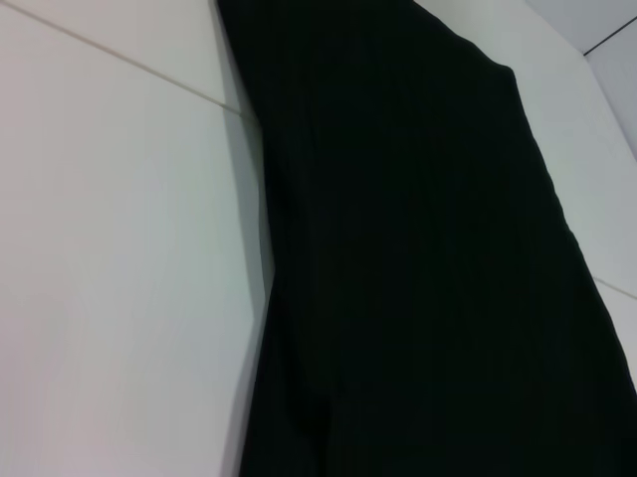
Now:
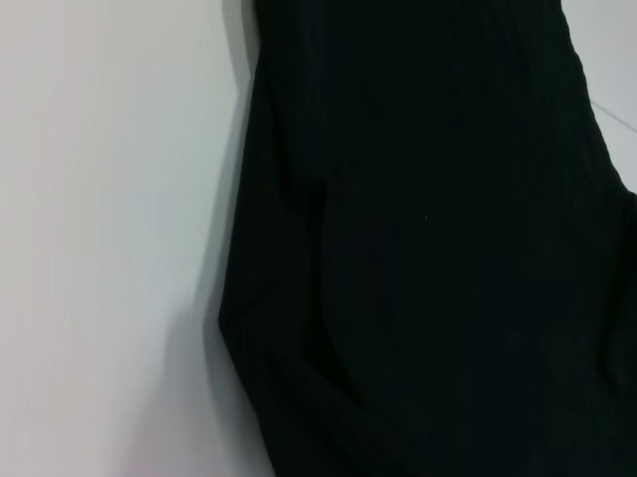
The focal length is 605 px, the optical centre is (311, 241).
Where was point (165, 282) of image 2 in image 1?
out of view
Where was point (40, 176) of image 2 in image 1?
[80, 417]
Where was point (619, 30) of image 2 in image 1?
[615, 201]
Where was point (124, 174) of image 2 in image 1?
[151, 405]
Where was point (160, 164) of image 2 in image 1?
[183, 391]
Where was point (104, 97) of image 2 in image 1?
[138, 336]
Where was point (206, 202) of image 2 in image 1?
[221, 422]
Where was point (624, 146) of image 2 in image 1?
[626, 317]
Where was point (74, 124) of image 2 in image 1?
[112, 364]
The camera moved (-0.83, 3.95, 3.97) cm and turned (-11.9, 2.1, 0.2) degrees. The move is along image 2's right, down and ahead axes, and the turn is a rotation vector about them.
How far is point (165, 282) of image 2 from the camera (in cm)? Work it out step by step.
In image 1: out of view, so can't triangulate
Depth by eye ≈ 21.8 cm
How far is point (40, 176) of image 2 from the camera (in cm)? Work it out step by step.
In image 1: (80, 417)
Lens distortion: small
With the camera's turn undone = (80, 417) rotated by (11.9, -2.1, -0.2) degrees = (64, 289)
Shift in y = 289 - 176 = 113 px
Pixels from centre = 289 - 241 = 48 px
Depth = (focal length × move down - pixels from centre × move ahead) / shift = (605 × 3.95 - 48 × 3.97) / 113 = (2389.75 - 190.56) / 113 = 2199.19 / 113 = 19.5 cm
